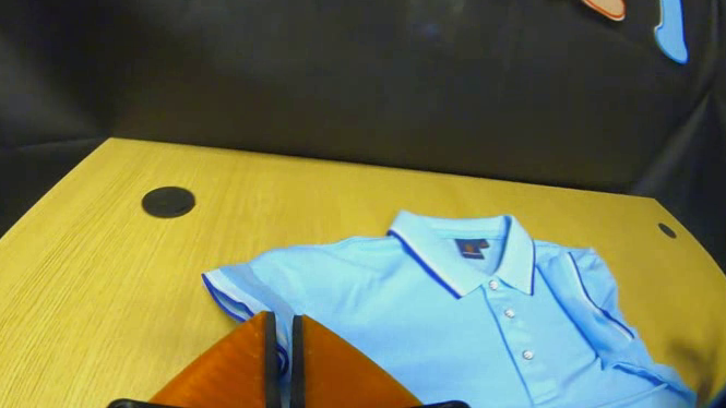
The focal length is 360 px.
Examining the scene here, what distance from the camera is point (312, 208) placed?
1.134 ft

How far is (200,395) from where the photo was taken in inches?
3.11

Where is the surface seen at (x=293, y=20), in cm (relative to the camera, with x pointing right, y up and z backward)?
(-6.5, 22.1, -31.7)

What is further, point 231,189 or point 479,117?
point 479,117

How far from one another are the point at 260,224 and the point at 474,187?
29.3 centimetres

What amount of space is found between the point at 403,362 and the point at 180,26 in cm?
41.5

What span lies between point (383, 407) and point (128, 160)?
0.390 metres

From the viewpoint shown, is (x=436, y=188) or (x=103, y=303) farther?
(x=436, y=188)

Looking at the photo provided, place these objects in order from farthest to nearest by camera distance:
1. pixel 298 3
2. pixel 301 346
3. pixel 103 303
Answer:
pixel 298 3
pixel 103 303
pixel 301 346

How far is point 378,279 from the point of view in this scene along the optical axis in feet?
0.902

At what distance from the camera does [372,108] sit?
39.7 cm

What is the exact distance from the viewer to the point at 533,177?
49.3 centimetres

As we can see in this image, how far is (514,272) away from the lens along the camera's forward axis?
0.315 m

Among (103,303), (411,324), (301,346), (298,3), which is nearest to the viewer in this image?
(301,346)

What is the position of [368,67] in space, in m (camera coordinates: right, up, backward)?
(0.012, 0.172, -0.363)

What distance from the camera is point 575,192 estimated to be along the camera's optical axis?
50.6cm

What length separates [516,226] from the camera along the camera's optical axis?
37.1 centimetres

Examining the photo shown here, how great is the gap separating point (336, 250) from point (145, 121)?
300 mm

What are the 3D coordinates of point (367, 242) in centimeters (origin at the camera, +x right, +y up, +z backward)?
(0.5, -3.9, -30.8)

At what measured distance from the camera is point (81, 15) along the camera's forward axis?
0.241 metres

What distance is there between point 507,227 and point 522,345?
0.552ft

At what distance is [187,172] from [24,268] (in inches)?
8.33

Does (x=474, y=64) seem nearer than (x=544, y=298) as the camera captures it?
No
